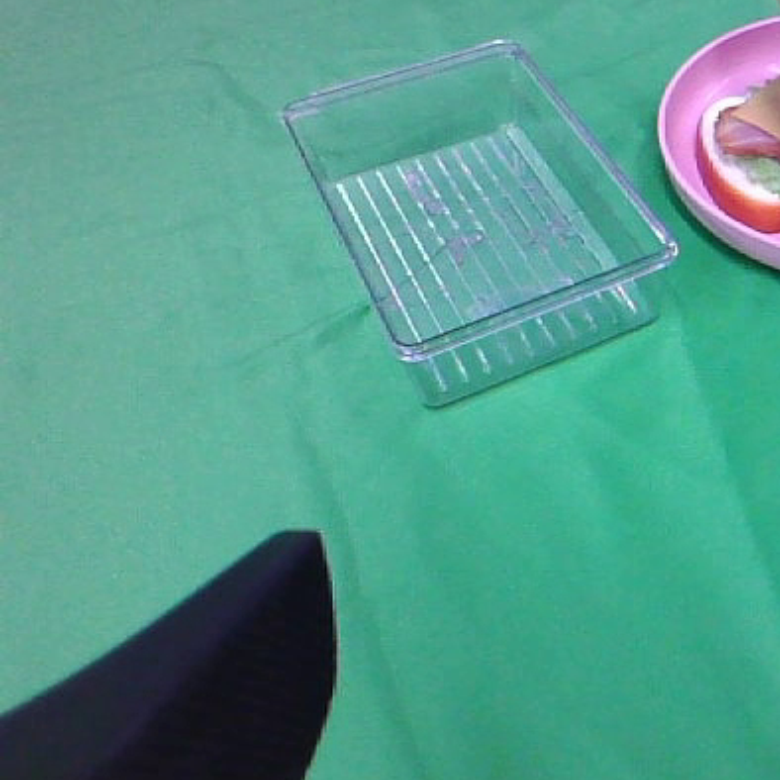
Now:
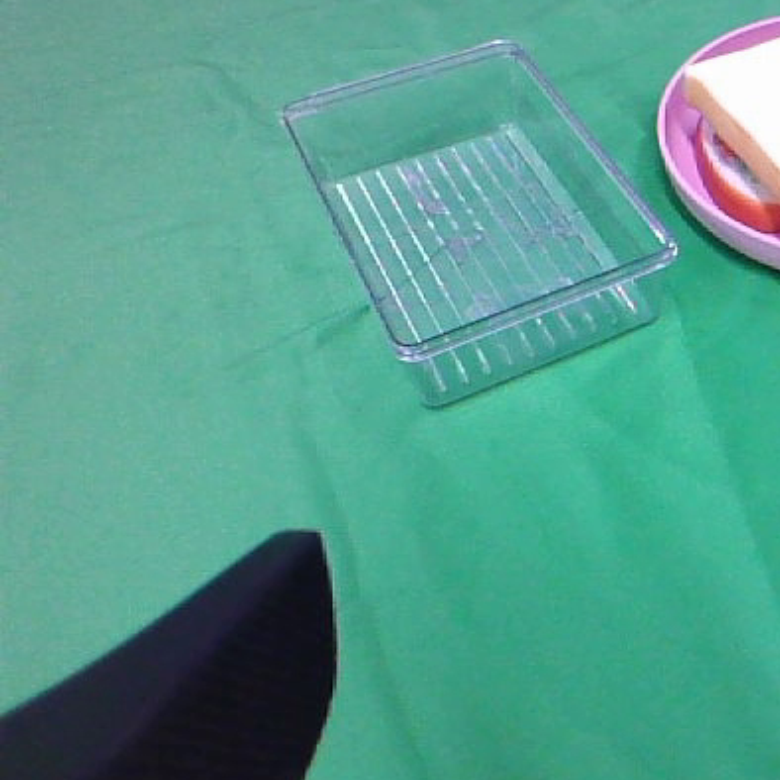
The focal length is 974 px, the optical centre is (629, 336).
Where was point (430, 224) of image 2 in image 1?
[430, 224]
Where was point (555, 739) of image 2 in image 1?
[555, 739]
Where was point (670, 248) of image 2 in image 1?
[670, 248]
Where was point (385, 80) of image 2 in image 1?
[385, 80]
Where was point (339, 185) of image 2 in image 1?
[339, 184]
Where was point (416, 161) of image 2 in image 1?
[417, 161]
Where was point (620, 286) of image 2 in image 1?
[621, 285]
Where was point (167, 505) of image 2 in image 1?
[168, 506]
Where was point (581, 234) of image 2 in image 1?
[581, 234]
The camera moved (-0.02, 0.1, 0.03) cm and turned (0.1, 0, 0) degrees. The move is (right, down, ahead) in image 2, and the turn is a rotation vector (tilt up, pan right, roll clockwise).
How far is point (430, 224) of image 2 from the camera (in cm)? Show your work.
Same point in image 1: (430, 224)
Lens distortion: small
Corrected for the turn = (430, 224) rotated by (-0.1, 0, 0) degrees = (430, 226)
Shift in y = 226 - 224 = 2 px, too small to triangulate
Estimated depth: about 51.6 cm
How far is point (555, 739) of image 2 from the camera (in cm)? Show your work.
Same point in image 1: (555, 739)
Lens distortion: small
Corrected for the turn = (555, 739) rotated by (-0.1, 0, 0) degrees = (555, 741)
Shift in y = 741 - 739 = 2 px, too small to triangulate
Estimated depth: about 34.5 cm
